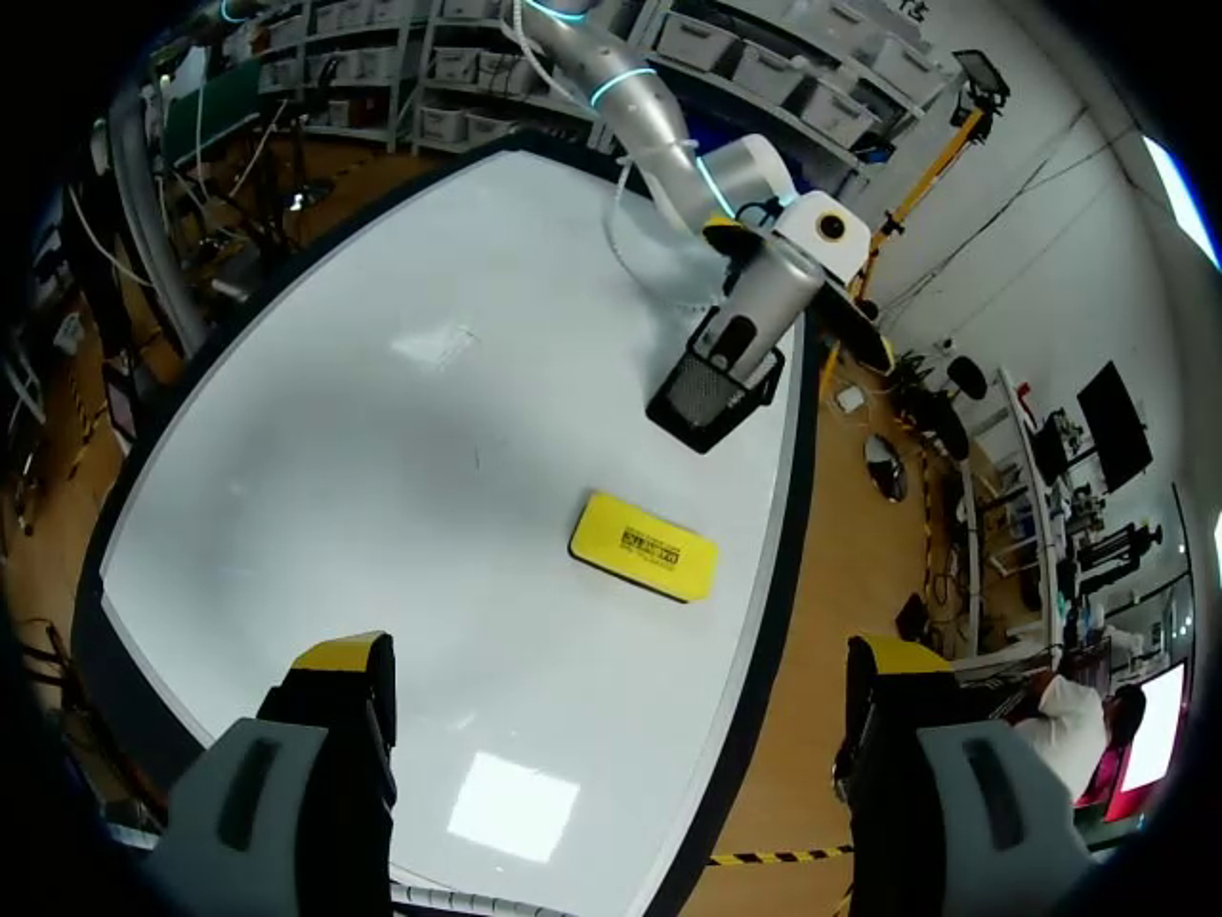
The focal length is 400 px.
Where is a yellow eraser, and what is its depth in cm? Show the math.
Location: (617, 539)
Edges: (580, 521), (711, 579)
Span in the image = √((711 − 580)² + (579 − 521)²) = 143 px
Real span ≈ 10.8 cm
Depth = focal length × real span ÷ span in the image = 400 × 10.8 ÷ 143 = 30.2 cm
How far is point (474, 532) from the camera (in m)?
0.28
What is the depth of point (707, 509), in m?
0.35
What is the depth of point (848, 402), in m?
1.79
